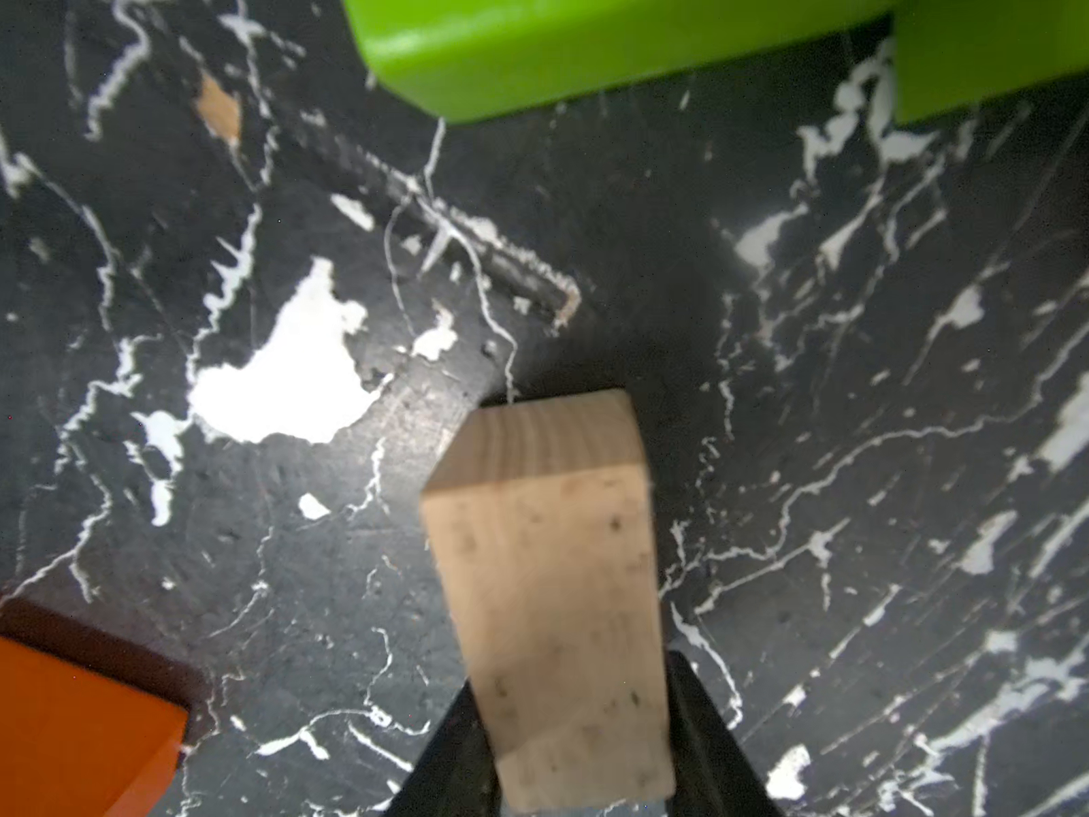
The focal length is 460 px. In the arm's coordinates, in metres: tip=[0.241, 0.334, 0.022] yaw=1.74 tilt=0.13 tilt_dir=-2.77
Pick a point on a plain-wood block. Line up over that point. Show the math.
Plain-wood block: pixel (583, 687)
Where the gripper would land: (611, 678)
Offset right in the image ≈ -0.006 m
Offset up in the image ≈ 0.021 m
Image right, in the arm's axes = (cos(yaw), sin(yaw)) = (cos(1.74), sin(1.74)) = (-0.168, 0.986)
Image up, in the arm's axes = (-sin(yaw), cos(yaw)) = (-0.986, -0.168)
Move = offset right · image right + offset up · image up = -0.006 · (-0.168, 0.986) + 0.021 · (-0.986, -0.168) = (-0.020, -0.009) m
Goal = tip + move = (0.241, 0.334) + (-0.020, -0.009) = (0.221, 0.325) m
Distance to move = √((-0.020)² + (-0.009)²) = 0.022 m
Already lined up (within 0.02 m)? 0.022 ≥ 0.02, so no
